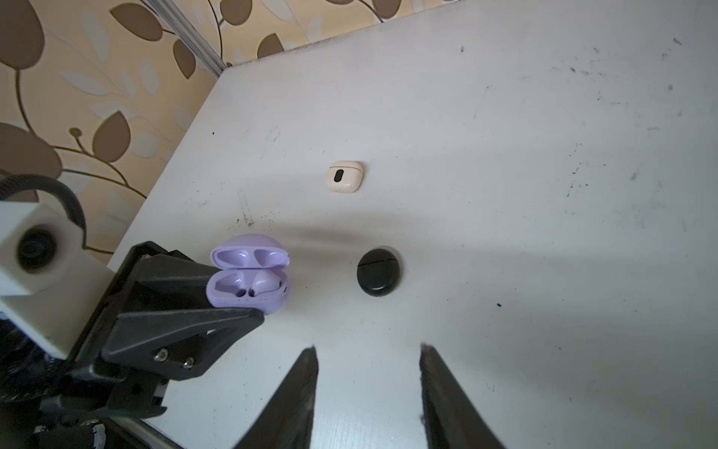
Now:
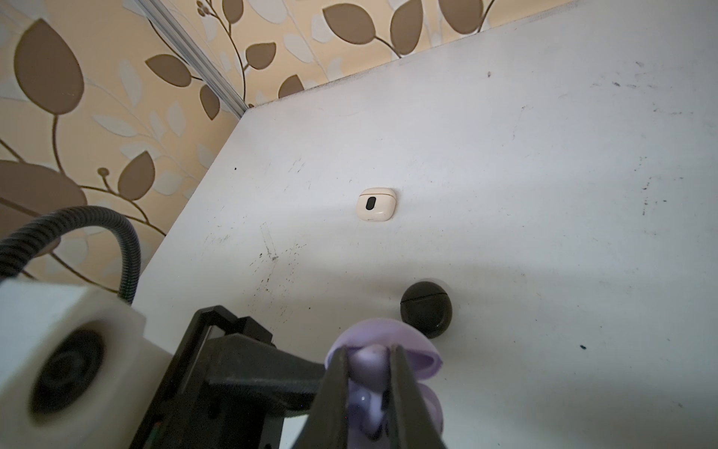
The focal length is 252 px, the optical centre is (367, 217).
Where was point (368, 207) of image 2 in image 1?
[336, 179]
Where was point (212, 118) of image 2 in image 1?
[188, 77]
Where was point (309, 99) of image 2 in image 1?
[287, 61]
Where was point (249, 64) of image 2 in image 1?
[225, 19]
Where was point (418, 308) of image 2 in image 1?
[371, 271]
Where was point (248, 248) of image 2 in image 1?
[226, 214]
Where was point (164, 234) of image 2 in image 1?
[144, 196]
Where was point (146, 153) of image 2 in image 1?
[119, 113]
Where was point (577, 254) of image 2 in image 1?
[508, 229]
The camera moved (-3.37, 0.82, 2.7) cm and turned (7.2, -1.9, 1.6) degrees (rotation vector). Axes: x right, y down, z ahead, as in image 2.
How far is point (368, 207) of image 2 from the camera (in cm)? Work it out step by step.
In image 1: (336, 179)
Lens distortion: small
Without the rotation = (336, 179) rotated by (-7.2, 1.9, -1.6) degrees = (344, 212)
Disparity in x = 344 - 368 = -24 px
Pixels from centre = 344 - 367 = -23 px
Depth = (focal length * move right - pixels from centre * move ahead) / disparity = (252 * (-3.37) - (-23) * 2.7) / (-24) = (-849.24 - (-62.1)) / (-24) = -787.14 / (-24) = 32.8 cm
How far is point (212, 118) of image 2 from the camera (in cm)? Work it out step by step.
In image 1: (188, 77)
Lens distortion: small, but non-square pixels can throw off triangulation
Depth by eye ~ 72.3 cm
